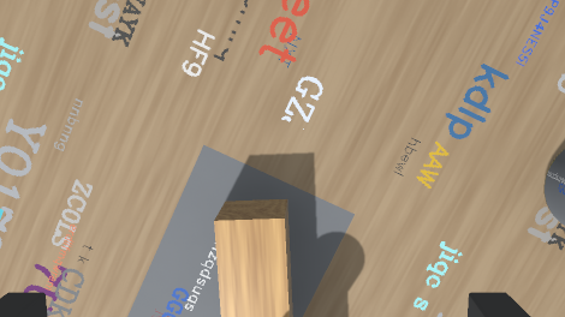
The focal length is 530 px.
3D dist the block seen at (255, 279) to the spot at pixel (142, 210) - 7.9 centimetres
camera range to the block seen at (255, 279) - 26.7 centimetres
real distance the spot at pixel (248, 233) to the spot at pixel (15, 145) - 14.2 centimetres
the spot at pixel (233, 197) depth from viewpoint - 29.6 centimetres
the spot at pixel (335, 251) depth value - 30.0 centimetres
